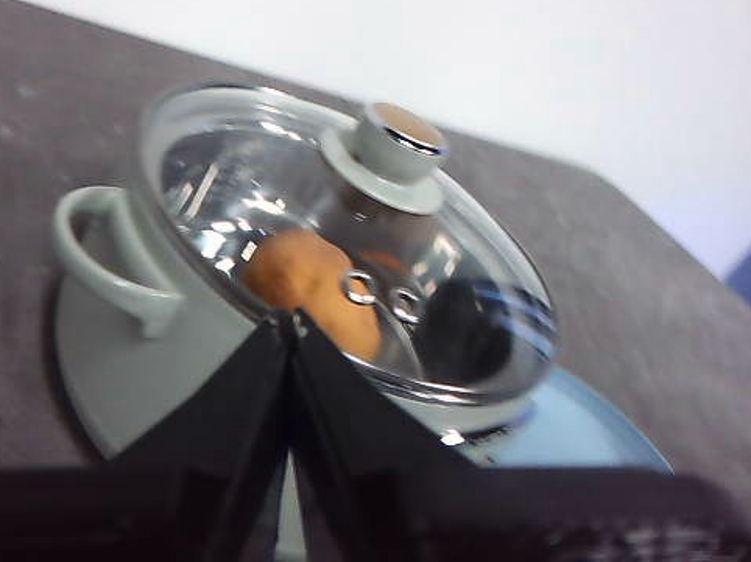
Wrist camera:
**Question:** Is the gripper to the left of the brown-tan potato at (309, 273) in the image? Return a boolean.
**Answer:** true

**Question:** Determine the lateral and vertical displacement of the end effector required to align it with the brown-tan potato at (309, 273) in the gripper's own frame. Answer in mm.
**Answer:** 12 to the right and 101 down

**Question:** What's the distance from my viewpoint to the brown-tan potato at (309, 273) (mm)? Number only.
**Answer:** 373

